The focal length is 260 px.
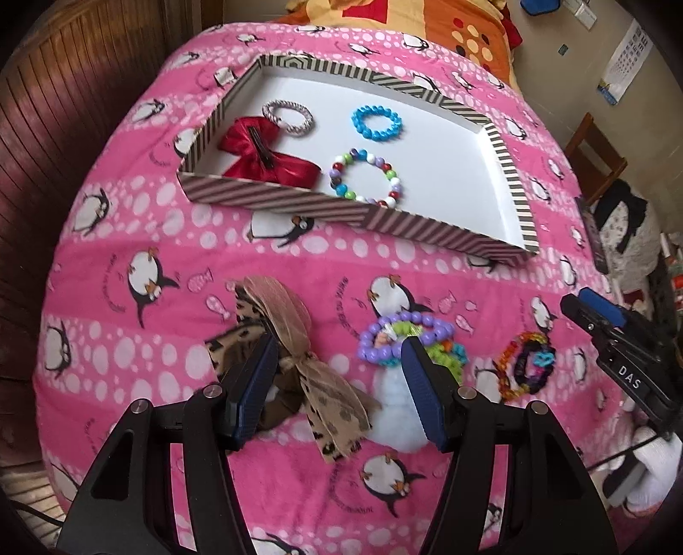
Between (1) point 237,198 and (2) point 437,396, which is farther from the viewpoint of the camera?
(1) point 237,198

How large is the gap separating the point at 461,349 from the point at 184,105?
1.191 ft

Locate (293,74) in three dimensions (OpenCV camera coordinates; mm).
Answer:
(-58, -267, 263)

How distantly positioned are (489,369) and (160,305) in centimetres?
27.2

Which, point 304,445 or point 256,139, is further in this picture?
point 256,139

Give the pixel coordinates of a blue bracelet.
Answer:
[376, 124]

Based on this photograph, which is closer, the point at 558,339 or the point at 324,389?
the point at 324,389

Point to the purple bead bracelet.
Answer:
(401, 337)

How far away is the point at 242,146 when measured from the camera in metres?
0.200

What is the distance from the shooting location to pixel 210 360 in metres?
0.155

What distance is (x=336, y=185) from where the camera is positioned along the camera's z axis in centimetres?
21.3

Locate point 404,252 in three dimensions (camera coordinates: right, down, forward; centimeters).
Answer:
(5.5, -2.3, 21.4)

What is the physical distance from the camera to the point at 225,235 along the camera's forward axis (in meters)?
0.188

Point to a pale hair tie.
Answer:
(288, 115)

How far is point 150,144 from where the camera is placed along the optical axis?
0.192 m

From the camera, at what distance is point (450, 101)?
0.274 m

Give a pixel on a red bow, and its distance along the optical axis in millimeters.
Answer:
[265,149], 194 millimeters

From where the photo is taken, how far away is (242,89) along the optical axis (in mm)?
221

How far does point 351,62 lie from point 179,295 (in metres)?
0.384

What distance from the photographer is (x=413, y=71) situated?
311mm

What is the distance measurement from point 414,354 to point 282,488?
136mm

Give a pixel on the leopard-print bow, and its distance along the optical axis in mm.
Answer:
(295,363), 144 mm
